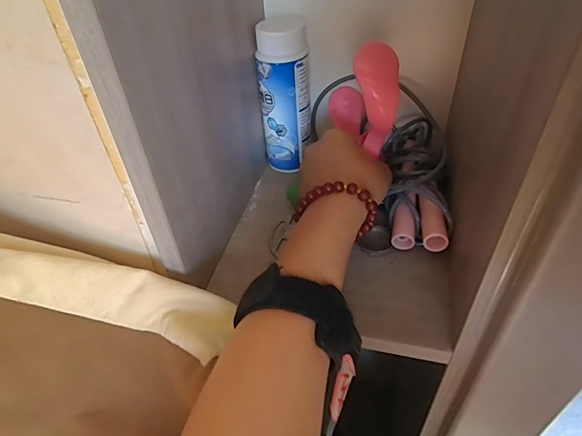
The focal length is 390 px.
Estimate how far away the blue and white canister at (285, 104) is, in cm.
40.1
